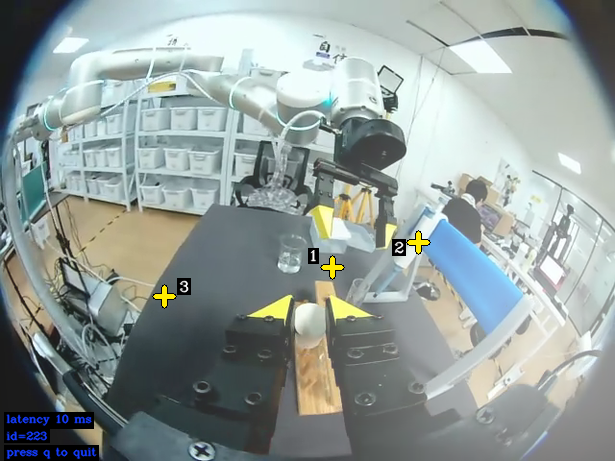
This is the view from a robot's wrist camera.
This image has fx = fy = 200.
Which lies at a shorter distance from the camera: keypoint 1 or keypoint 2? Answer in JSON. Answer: {"value": "keypoint 2"}
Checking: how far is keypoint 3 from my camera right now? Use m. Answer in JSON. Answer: {"value_m": 0.333}
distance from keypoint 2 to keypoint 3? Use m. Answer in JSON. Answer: {"value_m": 0.519}
